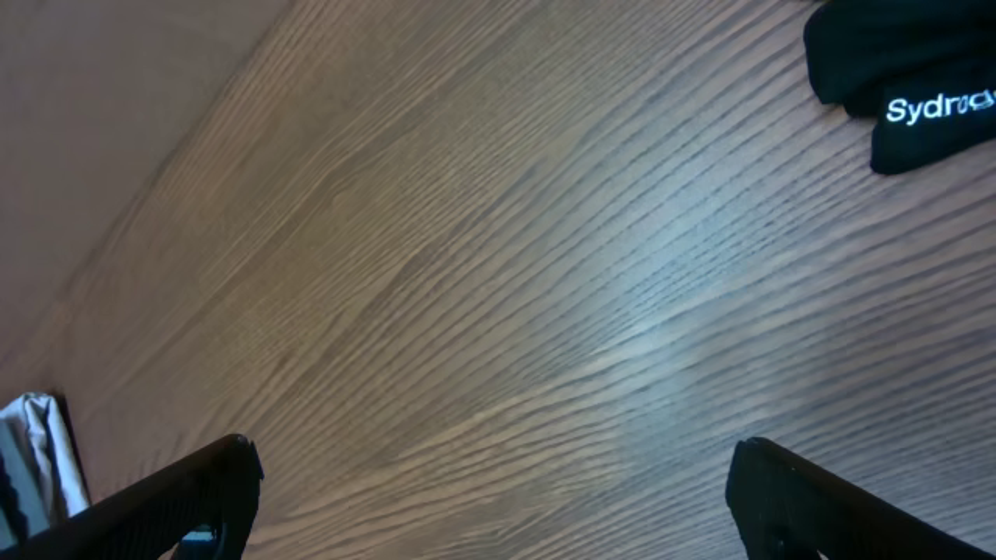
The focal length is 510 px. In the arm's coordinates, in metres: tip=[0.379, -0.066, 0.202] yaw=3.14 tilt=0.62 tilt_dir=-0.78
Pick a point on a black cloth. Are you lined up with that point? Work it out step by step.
Black cloth: pixel (900, 53)
Spot straight below the gripper: (666, 338)
Gap right in the picture ≈ 0.097 m
Gap up in the picture ≈ 0.127 m
Picture right, in the arm's axes = (cos(yaw), sin(yaw)) = (cos(3.14), sin(3.14)) = (-1.000, 0.002)
Picture up, in the arm's axes = (-sin(yaw), cos(yaw)) = (-0.002, -1.000)
Move = gap right × picture right + gap up × picture up = 0.097 × (-1.000, 0.002) + 0.127 × (-0.002, -1.000) = (-0.097, -0.127) m
Target = tip + move = (0.379, -0.066) + (-0.097, -0.127) = (0.282, -0.193) m
Distance to move = √((-0.097)² + (-0.127)²) = 0.160 m
Lined up (within 0.02 m)? 0.160 ≥ 0.02, so no
